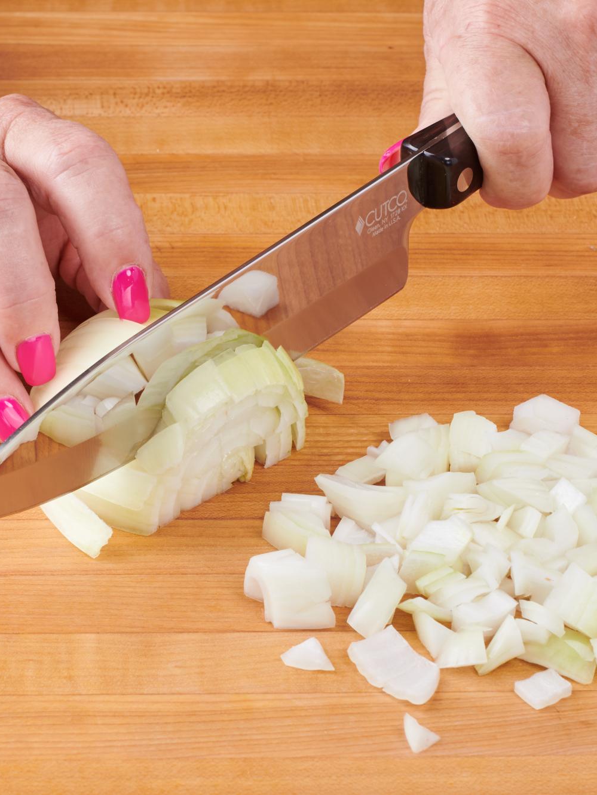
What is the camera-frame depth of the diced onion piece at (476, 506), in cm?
96.8
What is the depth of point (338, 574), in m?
0.948
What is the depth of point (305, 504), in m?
0.972
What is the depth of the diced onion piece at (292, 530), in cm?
96.3
